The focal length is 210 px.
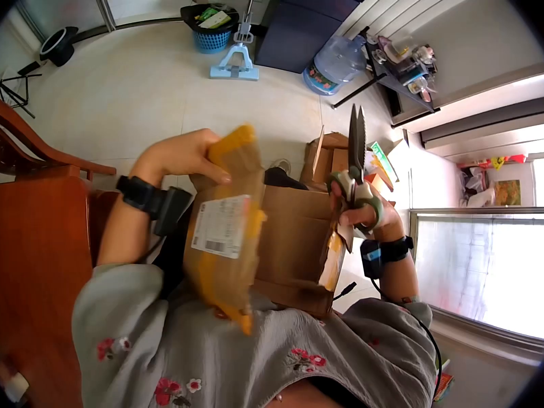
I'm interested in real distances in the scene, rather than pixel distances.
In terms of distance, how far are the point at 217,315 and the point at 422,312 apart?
1.070 ft

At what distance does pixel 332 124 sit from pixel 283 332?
1.22 m

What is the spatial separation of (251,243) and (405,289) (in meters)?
0.27

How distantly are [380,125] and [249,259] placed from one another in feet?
5.09

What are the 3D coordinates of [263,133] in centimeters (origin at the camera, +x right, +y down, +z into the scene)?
(-4.3, -39.2, 112.1)

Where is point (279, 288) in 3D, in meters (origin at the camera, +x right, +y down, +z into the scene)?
(0.014, 0.141, 0.332)

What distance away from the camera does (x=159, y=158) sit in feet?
0.74

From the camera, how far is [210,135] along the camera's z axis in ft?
0.85

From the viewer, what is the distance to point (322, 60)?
0.95 m

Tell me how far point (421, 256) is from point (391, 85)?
1.21 metres

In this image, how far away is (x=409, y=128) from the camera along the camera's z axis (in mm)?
1444

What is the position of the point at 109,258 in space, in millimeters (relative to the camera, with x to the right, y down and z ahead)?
(-204, 69, 199)

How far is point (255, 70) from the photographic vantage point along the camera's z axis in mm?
1012

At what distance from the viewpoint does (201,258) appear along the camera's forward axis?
28.0 centimetres

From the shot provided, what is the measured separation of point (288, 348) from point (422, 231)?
5.113ft

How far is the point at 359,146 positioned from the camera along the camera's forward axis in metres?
0.23

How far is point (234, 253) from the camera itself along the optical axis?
8.90 inches

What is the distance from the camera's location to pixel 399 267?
0.926 feet
